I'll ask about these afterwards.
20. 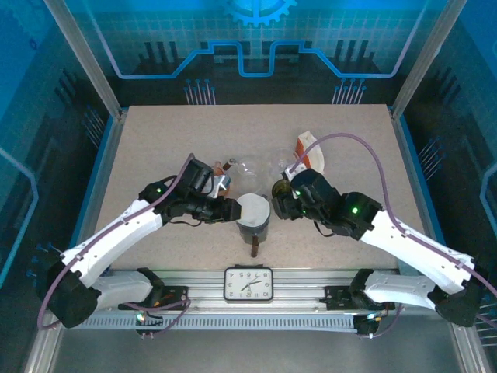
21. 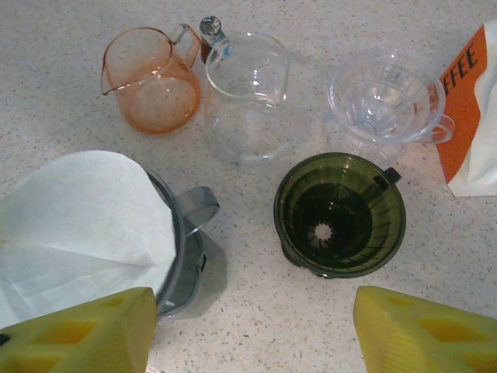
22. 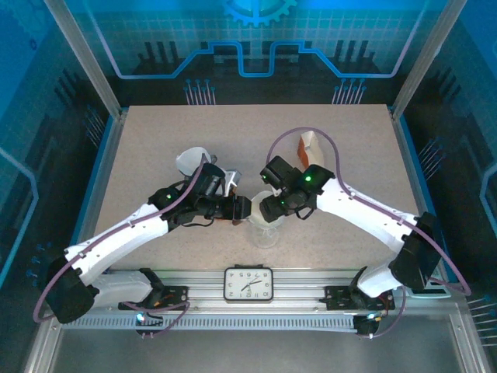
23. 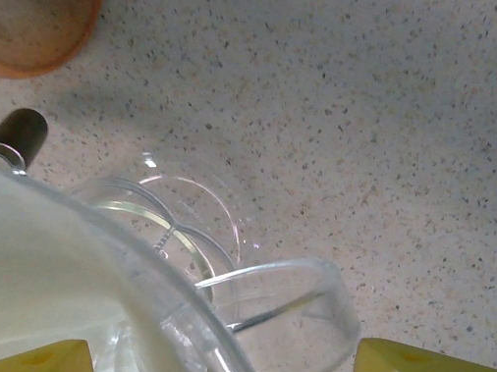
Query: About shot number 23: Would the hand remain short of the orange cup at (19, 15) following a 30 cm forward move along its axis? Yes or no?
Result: No.
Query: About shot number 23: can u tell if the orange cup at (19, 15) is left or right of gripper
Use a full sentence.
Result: Relative to the end effector, the orange cup at (19, 15) falls on the left.
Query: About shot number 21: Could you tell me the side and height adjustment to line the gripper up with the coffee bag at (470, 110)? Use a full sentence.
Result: Along its own axes, the gripper should go toward the coffee bag at (470, 110) by 20.6 cm to the right and 1.4 cm up.
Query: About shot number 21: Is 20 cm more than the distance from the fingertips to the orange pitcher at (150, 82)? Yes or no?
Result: No.
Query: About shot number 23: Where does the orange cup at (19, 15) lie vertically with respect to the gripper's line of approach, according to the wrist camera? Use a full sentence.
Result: The TCP, moving up or down in the tool frame to center on the orange cup at (19, 15), needs to go 7.9 cm up.
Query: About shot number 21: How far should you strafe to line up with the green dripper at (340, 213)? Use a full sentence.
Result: Lining my fingers up with the green dripper at (340, 213) takes a sideways move of 8.9 cm to the right.
